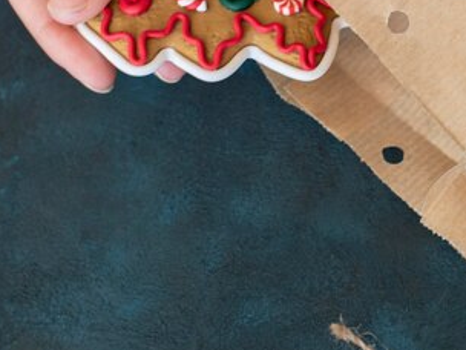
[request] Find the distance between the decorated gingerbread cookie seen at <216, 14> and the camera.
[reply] 0.427 metres
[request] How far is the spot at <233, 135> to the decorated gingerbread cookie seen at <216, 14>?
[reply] 0.047 metres
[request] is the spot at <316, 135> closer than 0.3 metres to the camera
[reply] No
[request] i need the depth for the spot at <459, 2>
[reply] 0.419 metres
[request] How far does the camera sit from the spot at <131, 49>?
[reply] 0.427 metres
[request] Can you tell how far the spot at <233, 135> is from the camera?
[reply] 0.457 metres
